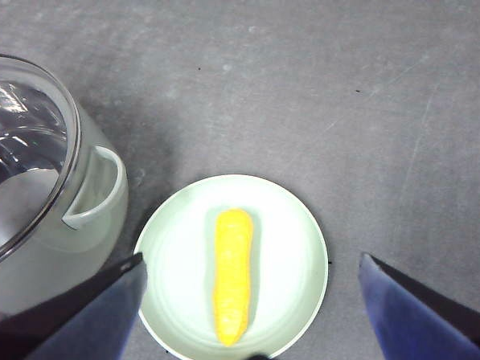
**Question:** how far is the lid off the gripper centerline, left or right (inches)? Answer in a sentence.
**Answer:** That's 9.2 inches left.

**Question:** How far must you still advance to be level with the plate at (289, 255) (inches)? Tell me briefly.
**Answer:** Around 8.8 inches to go.

**Question:** Along the approach axis only, how far from the fingertips to the lid (inches)? Tell me briefly.
**Answer:** Close to 10.9 inches.

**Question:** How far to the side of the end effector does the plate lie (inches)? Tell me briefly.
**Answer:** 1.5 inches right, more or less.

